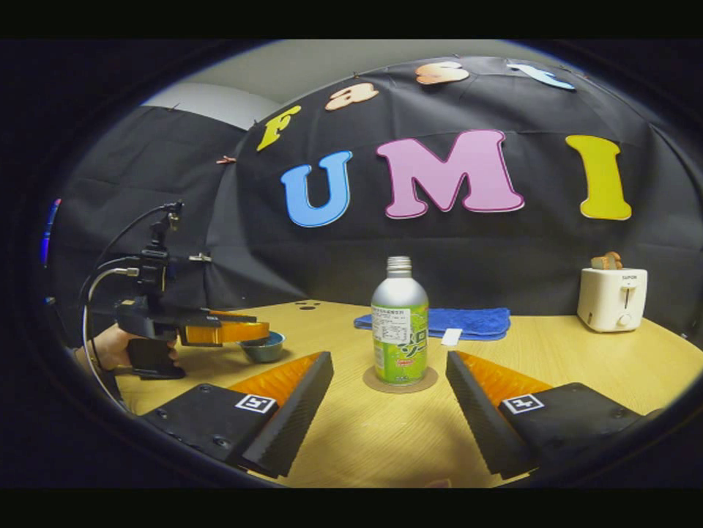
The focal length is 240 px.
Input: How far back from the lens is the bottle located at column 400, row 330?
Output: 240 mm
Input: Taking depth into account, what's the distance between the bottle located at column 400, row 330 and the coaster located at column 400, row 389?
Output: 89 mm
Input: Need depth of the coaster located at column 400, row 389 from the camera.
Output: 240 mm
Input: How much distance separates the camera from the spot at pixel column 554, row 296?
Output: 423 mm
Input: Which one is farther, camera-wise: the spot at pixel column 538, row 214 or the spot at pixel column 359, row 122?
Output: the spot at pixel column 359, row 122
